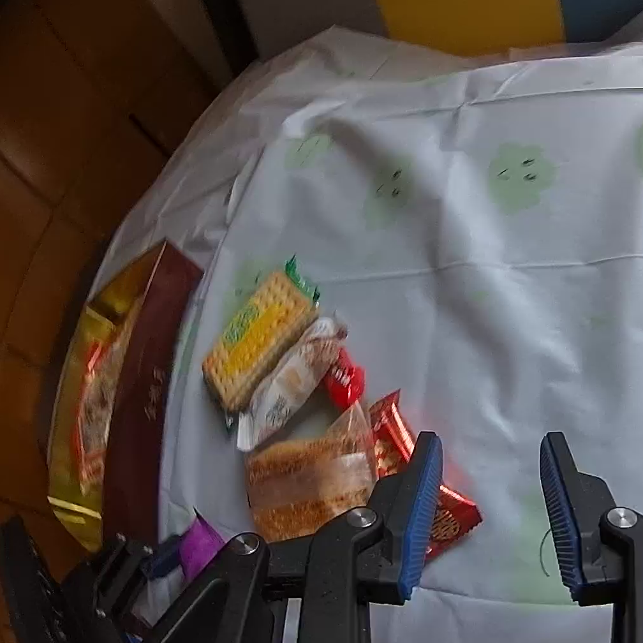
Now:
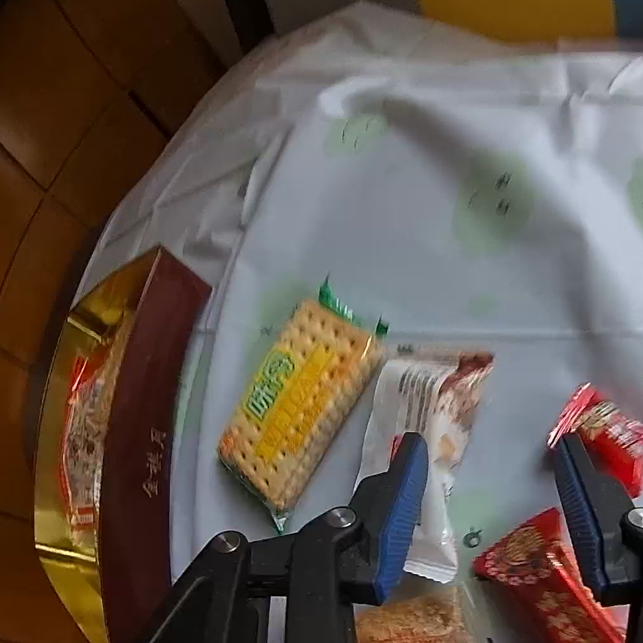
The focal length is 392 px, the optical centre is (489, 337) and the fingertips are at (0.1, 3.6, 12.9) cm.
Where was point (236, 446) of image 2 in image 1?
[214, 364]
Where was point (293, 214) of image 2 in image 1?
[262, 213]
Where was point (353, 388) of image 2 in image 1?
[291, 333]
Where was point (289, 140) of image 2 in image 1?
[262, 157]
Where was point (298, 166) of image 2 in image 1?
[266, 178]
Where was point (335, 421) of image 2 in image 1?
[276, 353]
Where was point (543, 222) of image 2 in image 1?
[418, 199]
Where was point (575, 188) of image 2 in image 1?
[446, 172]
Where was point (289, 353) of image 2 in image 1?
[258, 304]
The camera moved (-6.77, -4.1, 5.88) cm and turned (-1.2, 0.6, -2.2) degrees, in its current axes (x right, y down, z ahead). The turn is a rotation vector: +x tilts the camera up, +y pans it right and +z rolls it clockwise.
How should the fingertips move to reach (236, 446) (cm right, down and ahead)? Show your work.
Same point in image 1: (214, 364)
Lens distortion: too large to triangulate
Estimated depth ≈ 14.4 cm
Right of the camera ≈ -11.3 cm
Down from the camera ≈ 4.9 cm
From the fingertips = (right, down, depth) - fingertips = (-11.3, 4.9, 14.4) - (0.1, 3.6, 12.9) = (-11.4, 1.3, 1.5) cm
Between the fingers? no
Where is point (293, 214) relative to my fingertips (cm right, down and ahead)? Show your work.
Same point in image 1: (262, 213)
Lens distortion: too large to triangulate
Estimated depth ≈ 20.8 cm
Right of the camera ≈ -11.9 cm
Down from the camera ≈ -7.4 cm
From the fingertips = (right, down, depth) - fingertips = (-11.9, -7.4, 20.8) - (0.1, 3.6, 12.9) = (-12.0, -11.0, 7.9) cm
Between the fingers? no
